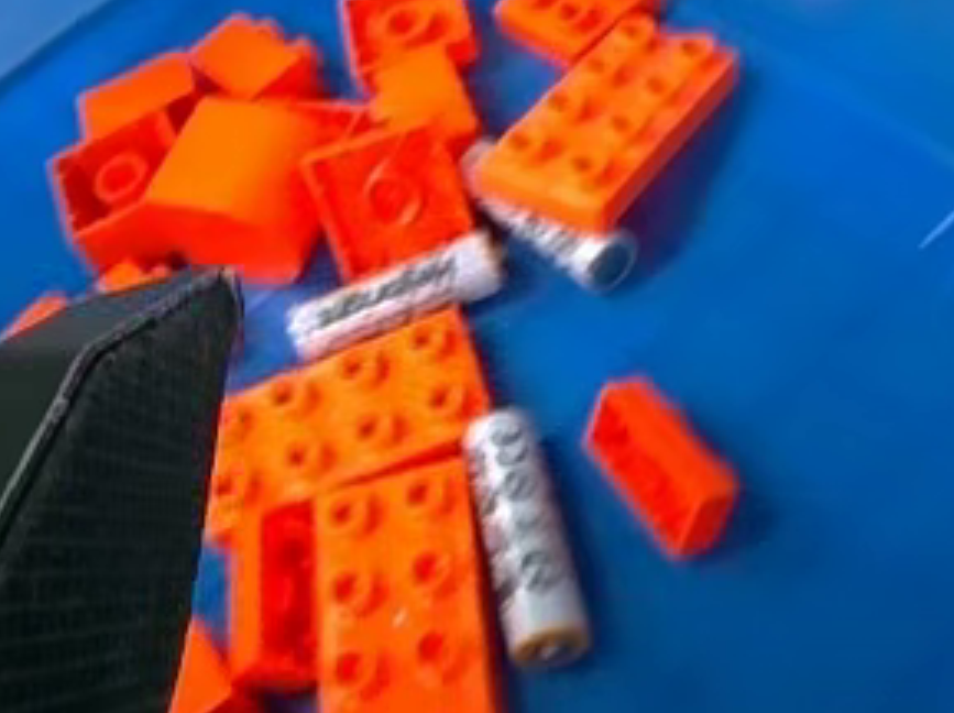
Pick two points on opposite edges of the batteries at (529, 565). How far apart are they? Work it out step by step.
Actual size: about 4.5 cm
Endpoints: (492, 414), (554, 661)
Apparent size = sqrt((554 - 492)^2 + (661 - 414)^2) = 255 px
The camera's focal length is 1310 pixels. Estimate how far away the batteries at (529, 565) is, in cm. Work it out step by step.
Depth = focal length * actual size / apparent size = 1310 * 4.5 / 255 = 23.1 cm
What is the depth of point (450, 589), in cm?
22.6
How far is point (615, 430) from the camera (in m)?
0.241
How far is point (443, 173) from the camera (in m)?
0.286
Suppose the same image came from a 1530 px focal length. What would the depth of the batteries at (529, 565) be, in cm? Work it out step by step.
Depth = focal length * actual size / apparent size = 1530 * 4.5 / 255 = 27.0 cm
